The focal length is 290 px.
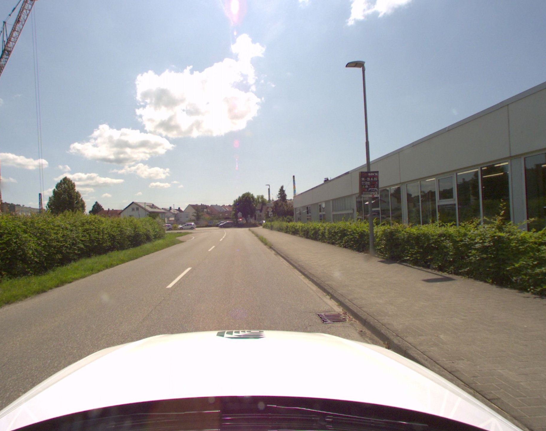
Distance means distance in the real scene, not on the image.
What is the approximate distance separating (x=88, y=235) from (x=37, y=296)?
736 cm

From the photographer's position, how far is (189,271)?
8862 millimetres

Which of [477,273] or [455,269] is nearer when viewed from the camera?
[477,273]

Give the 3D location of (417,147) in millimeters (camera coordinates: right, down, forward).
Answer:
(5726, -2704, 12574)

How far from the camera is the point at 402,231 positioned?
8.94 meters

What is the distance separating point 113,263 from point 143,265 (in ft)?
4.49

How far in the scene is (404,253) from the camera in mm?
8764

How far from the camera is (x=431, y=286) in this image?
584 cm

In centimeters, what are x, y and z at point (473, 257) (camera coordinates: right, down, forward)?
(386, 83, 619)

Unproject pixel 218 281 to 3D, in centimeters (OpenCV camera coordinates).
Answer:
(-144, 168, 724)

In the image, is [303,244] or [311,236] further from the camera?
[311,236]

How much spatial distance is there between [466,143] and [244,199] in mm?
66114

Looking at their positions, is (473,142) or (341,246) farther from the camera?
(341,246)

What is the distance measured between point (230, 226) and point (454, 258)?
66.6 metres

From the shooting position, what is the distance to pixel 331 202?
2422 cm

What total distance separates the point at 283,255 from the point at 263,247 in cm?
542

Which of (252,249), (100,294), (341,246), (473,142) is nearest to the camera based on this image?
(100,294)

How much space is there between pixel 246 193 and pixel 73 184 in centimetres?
3996

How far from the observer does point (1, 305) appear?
5.55 m

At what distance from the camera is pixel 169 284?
7.06 m

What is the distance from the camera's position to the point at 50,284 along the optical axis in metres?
7.31

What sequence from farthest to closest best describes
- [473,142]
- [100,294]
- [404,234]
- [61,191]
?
[61,191], [473,142], [404,234], [100,294]

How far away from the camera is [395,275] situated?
6.99 meters
